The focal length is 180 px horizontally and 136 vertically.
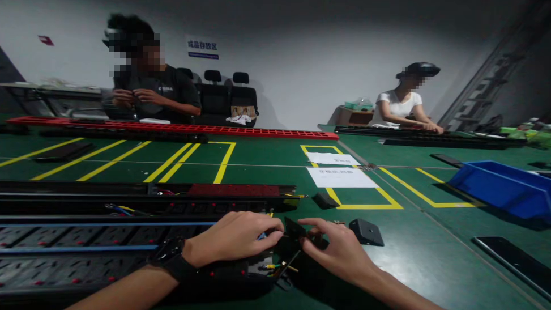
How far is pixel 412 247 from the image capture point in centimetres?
34.8

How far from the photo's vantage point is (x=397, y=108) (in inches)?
60.82

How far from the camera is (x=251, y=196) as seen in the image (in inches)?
15.84

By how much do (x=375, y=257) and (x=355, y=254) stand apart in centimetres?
12.5

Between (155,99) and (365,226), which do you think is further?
(155,99)

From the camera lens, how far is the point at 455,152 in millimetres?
1033

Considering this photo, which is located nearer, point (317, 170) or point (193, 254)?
point (193, 254)

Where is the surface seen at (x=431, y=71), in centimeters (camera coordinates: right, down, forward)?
(108.6, -76.4, 128.2)

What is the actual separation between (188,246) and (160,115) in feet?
4.233

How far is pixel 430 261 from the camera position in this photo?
12.57 inches

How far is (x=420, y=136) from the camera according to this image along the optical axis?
3.730ft

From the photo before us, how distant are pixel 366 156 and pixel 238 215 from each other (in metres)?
0.766

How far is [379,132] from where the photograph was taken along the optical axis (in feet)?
3.876

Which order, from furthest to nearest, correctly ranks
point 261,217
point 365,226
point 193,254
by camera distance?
point 365,226, point 261,217, point 193,254

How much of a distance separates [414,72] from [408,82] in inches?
3.62

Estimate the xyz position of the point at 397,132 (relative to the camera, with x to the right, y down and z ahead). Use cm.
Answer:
(80.5, -19.4, 117.1)

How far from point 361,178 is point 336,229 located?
0.402 meters

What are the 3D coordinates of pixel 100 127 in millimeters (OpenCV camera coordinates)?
(-836, -174, 870)

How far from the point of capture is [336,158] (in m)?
0.767

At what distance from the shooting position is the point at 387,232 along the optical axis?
1.252ft

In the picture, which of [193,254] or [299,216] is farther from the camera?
[299,216]

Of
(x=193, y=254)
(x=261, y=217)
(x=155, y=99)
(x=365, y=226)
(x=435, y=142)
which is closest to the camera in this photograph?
(x=193, y=254)

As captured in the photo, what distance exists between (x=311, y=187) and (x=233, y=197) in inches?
9.78
